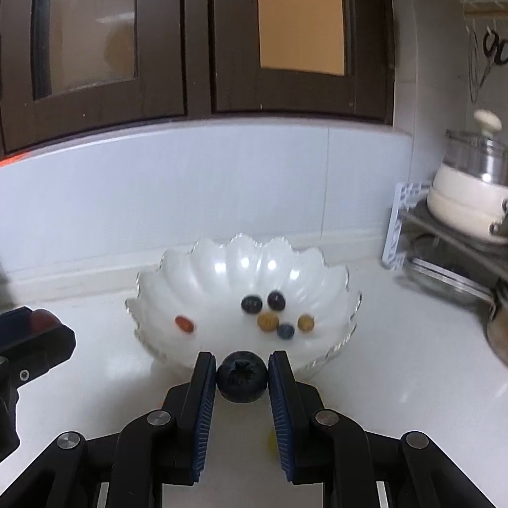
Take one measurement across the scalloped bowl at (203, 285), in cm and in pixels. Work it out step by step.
Physical size ≈ 27.6 cm
Edges: (126, 307), (359, 305)
Apparent size = √((359 − 126)² + (307 − 305)²) = 233 px
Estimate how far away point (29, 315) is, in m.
0.13
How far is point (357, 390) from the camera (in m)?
0.31
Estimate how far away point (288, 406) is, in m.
0.08
